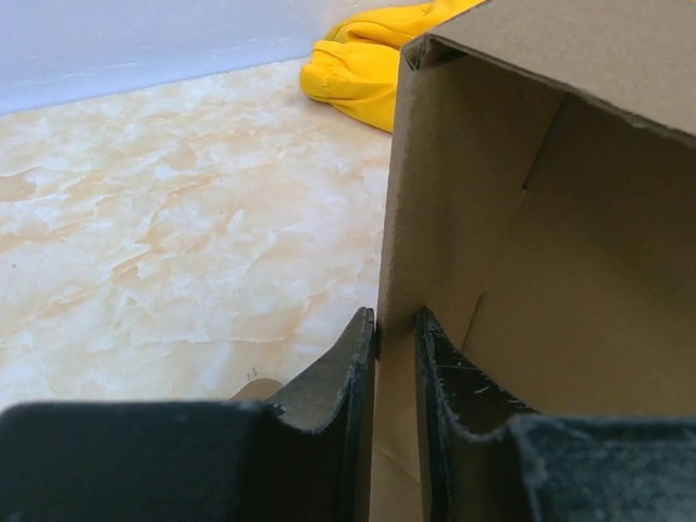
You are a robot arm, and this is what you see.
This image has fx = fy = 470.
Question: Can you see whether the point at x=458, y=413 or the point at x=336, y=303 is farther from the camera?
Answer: point at x=336, y=303

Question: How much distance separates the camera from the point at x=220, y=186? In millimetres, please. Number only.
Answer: 311

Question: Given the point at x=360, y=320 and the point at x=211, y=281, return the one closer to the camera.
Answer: point at x=360, y=320

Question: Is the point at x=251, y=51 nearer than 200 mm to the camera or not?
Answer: nope

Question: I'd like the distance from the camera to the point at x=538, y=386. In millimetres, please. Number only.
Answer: 176

